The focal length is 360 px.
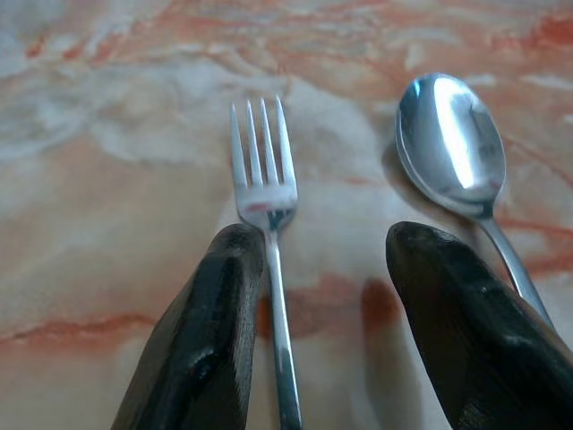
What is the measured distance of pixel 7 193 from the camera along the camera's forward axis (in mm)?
125

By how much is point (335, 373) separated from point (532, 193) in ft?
0.302

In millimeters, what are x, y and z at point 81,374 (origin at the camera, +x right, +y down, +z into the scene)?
(-55, 43, 96)

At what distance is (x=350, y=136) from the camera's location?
142 millimetres

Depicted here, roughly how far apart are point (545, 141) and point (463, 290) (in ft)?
0.351

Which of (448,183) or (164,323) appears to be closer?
(164,323)

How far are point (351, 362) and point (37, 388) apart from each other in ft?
0.270

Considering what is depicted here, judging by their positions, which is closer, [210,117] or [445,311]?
[445,311]

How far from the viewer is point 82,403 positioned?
0.092 metres

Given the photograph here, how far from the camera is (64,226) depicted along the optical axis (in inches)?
4.70

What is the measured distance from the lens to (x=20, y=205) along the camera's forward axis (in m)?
0.123

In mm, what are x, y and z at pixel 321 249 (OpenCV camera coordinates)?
(10, 11, 113)

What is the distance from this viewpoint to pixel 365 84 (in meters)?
0.162

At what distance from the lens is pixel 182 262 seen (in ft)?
0.367

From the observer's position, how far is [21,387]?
94 mm

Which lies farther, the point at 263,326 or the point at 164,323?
the point at 263,326

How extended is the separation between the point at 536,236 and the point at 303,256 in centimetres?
7.5

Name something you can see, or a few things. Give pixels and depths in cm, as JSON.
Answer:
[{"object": "spoon", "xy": [453, 144], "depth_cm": 11.9}, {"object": "fork", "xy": [264, 193], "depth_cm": 12.2}]
